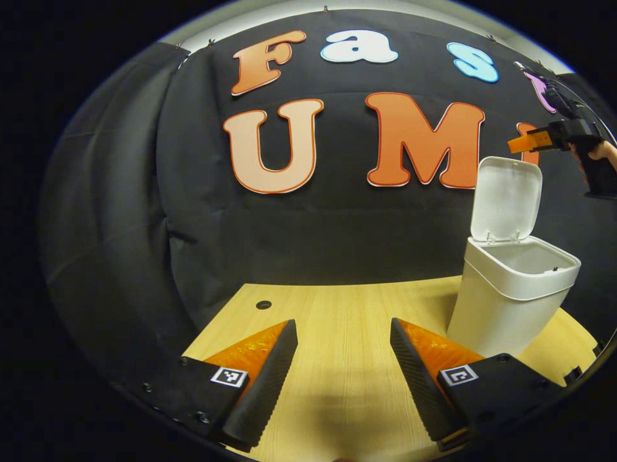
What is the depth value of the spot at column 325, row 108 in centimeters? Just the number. 46
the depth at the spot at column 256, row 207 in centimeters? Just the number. 61
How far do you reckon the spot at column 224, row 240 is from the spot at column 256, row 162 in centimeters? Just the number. 30
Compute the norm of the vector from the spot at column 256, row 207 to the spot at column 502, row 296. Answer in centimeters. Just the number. 63
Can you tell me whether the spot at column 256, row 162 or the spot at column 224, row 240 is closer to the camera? spot at column 256, row 162
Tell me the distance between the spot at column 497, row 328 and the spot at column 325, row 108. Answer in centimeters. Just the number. 66
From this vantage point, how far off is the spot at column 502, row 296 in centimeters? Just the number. 18
